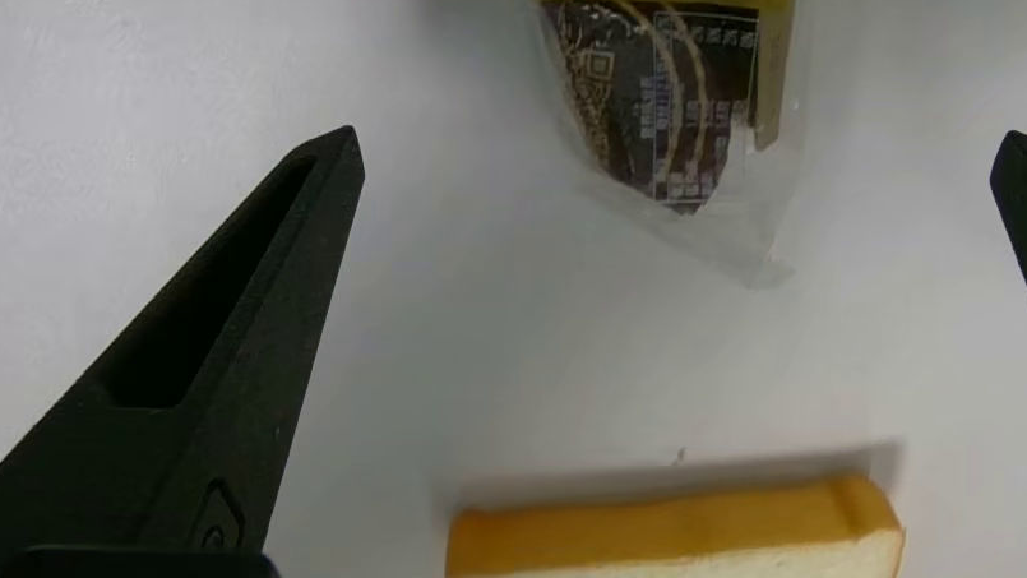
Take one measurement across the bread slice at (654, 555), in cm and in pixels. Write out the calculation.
Physical span ≈ 11.0 cm
Opposite edges: (448, 555), (900, 555)
Span in the image = 900 − 448 = 452 px
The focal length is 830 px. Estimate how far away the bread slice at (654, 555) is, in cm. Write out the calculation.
Depth = focal length × physical span ÷ span in the image = 830 × 11.0 ÷ 452 = 20.2 cm
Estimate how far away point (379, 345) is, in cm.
18.2
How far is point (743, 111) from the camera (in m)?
0.129
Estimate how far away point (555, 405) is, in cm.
19.6
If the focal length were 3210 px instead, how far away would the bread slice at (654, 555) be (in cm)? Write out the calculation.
Depth = focal length × physical span ÷ span in the image = 3210 × 11.0 ÷ 452 = 78.1 cm
